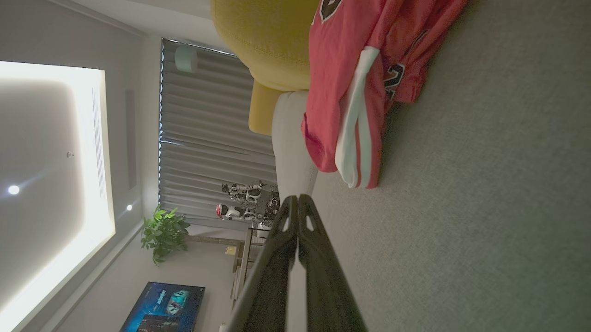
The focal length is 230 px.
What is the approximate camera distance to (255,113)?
2914 mm

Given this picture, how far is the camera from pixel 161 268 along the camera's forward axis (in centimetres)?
321.7

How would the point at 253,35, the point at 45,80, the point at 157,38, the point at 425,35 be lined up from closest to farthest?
1. the point at 425,35
2. the point at 253,35
3. the point at 45,80
4. the point at 157,38

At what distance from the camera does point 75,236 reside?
98.65 inches

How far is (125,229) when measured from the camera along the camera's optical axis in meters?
3.72

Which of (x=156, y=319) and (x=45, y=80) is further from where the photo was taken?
(x=156, y=319)

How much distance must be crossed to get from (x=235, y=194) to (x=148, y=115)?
1880 millimetres

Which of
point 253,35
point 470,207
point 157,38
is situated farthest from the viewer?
point 157,38

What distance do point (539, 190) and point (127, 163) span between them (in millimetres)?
4358

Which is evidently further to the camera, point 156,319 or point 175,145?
point 175,145

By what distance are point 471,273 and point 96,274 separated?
4040 millimetres

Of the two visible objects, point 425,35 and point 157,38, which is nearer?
point 425,35

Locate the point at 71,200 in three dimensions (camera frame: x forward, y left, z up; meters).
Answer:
(2.395, 2.443, -0.174)

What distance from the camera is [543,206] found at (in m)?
0.10

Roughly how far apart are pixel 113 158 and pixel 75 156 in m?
0.81

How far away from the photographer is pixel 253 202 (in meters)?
3.82

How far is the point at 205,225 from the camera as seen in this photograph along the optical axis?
4.26m

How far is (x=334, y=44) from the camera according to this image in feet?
0.66

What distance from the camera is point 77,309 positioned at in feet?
8.02

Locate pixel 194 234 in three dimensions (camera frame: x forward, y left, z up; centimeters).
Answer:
(377.8, 169.2, -84.3)

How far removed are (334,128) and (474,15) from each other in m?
0.13

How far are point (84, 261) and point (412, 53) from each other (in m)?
3.87

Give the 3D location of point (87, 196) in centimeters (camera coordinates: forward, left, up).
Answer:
(261.2, 246.4, -13.9)
